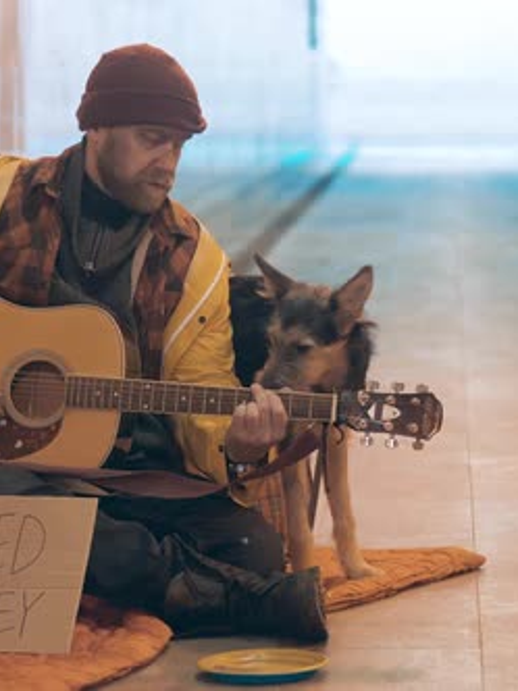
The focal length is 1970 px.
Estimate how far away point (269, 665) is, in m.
3.957
